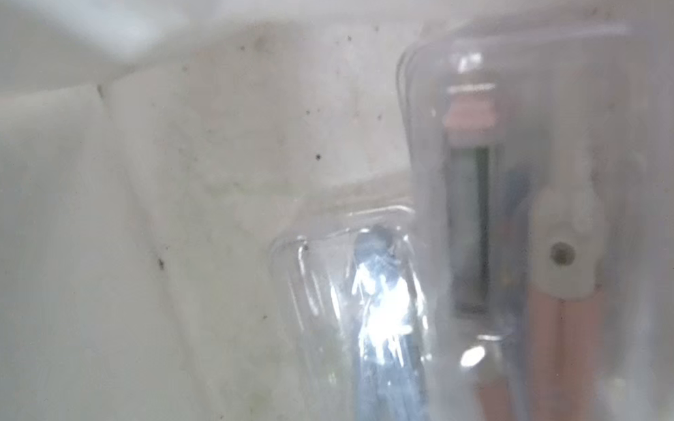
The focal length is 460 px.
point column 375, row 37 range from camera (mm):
97
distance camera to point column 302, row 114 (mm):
99
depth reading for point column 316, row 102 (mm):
98
